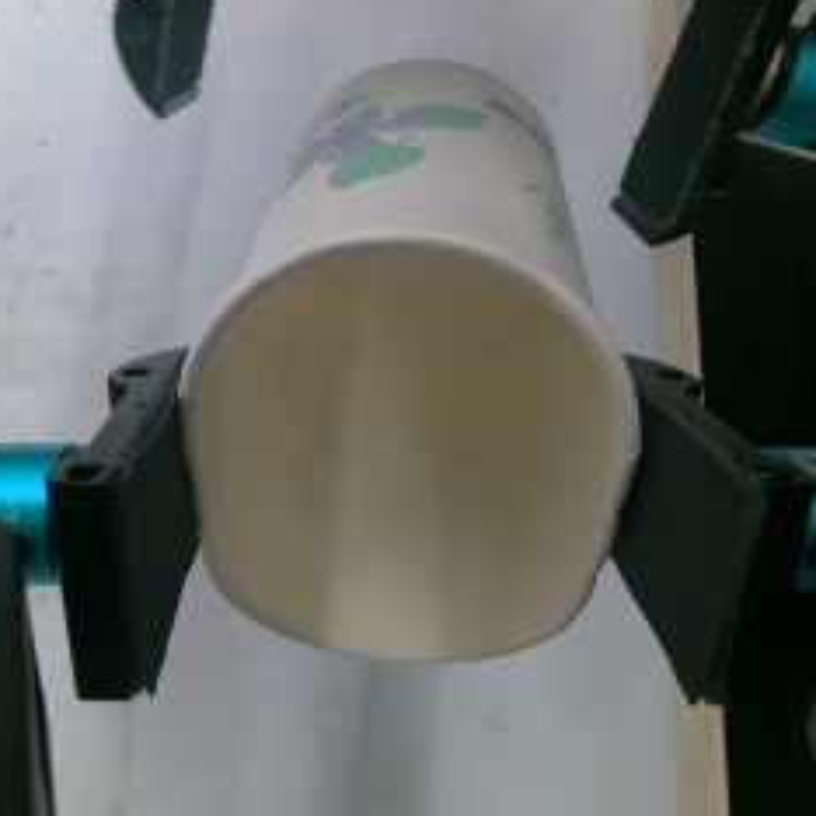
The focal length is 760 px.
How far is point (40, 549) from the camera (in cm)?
8.0
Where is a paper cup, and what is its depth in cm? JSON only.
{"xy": [413, 434], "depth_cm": 8.8}
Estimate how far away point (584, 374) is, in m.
0.08
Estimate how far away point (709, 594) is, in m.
0.07
